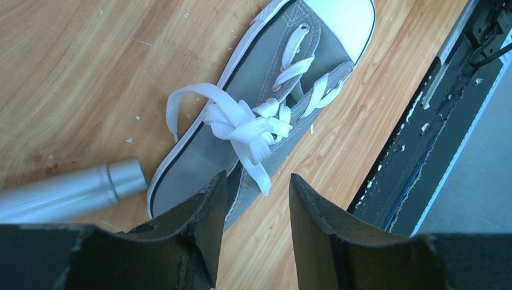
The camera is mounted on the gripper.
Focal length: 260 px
Using pixel coordinates with the origin at the top-left corner, does the shoe have a larger x value than the silver cylinder @ [59, 199]?
yes
Printing this photo line by line beginning at the top, would the shoe start printing later than the silver cylinder @ [59, 199]?
no
To drag the silver cylinder @ [59, 199] toward the centre of the photo, which way should it be pulled, right or left?
right
